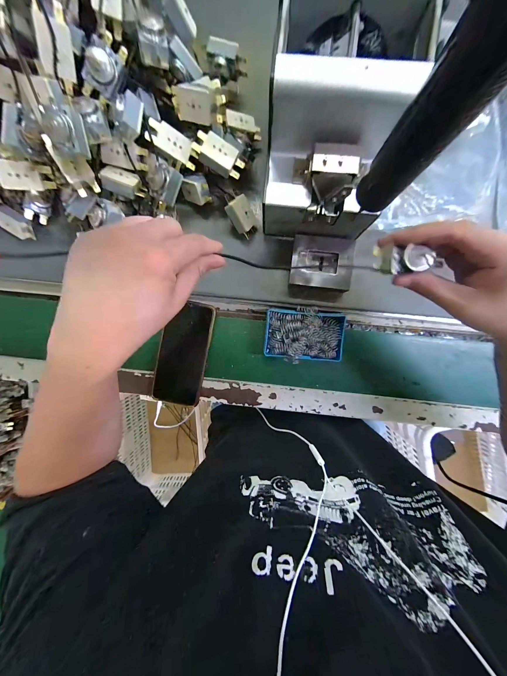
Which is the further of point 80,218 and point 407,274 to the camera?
point 80,218

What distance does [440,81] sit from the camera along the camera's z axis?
118 mm

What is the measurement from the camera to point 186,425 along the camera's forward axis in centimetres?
107.9

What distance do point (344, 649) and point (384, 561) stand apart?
0.229ft

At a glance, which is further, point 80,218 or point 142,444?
point 142,444

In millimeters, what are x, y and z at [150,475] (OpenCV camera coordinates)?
(-472, 628, 1047)

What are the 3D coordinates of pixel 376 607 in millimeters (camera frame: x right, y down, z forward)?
(88, 193, 164)

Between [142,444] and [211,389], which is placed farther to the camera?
[142,444]

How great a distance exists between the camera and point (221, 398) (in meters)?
0.37

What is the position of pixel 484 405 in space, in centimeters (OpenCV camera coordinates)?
(34.9, 10.2, 34.7)

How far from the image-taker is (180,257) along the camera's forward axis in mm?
167

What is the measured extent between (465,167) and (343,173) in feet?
0.65

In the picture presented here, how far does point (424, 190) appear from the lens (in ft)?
1.01

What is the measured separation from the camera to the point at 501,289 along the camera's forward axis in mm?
176

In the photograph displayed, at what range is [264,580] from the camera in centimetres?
17.5

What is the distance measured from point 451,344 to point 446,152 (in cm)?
25.8

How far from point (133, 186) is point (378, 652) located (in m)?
0.46

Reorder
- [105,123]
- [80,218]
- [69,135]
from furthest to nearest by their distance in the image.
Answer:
[80,218] > [105,123] > [69,135]

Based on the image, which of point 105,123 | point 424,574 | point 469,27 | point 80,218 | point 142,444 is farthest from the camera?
point 142,444

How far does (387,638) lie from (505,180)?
45.4cm

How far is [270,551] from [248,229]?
0.35 meters

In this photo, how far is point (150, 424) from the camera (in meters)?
1.09

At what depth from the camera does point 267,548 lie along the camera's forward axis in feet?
0.64
